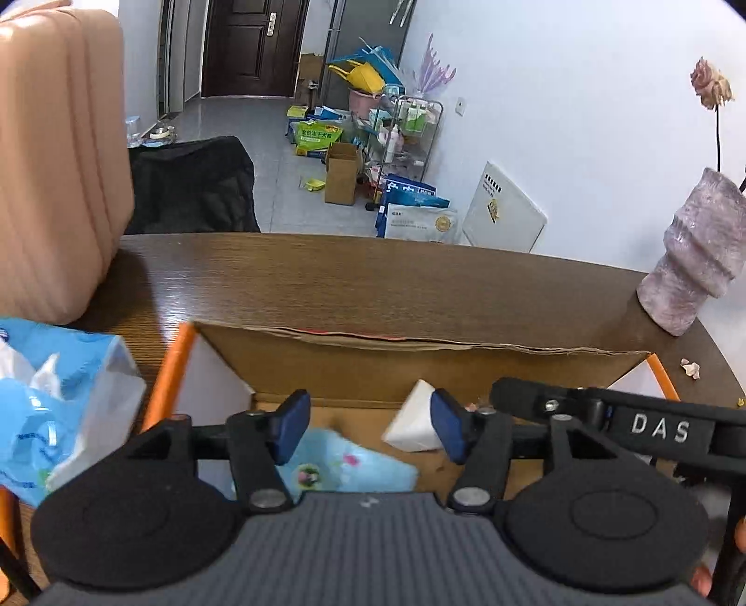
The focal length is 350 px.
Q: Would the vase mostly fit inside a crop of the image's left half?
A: no
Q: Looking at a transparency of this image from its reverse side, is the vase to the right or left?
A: left
